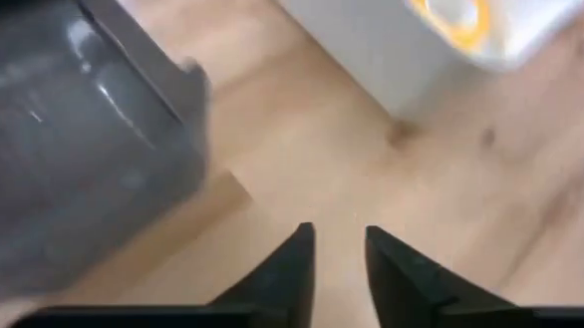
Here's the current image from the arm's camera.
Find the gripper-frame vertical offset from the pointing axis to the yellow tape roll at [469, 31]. 8.1 centimeters up.
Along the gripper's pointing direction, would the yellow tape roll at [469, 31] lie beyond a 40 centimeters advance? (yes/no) No.
